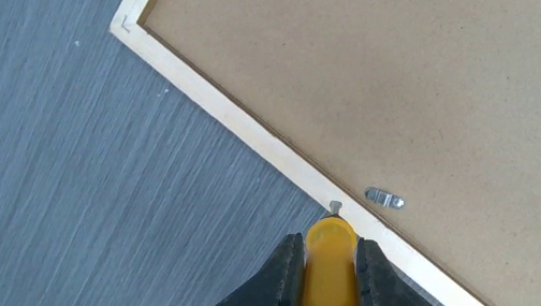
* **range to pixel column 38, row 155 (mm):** 355
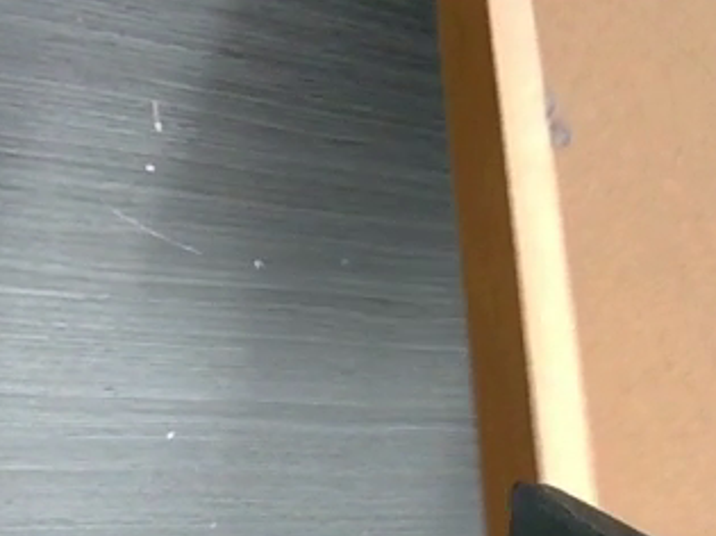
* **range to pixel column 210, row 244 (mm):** 359
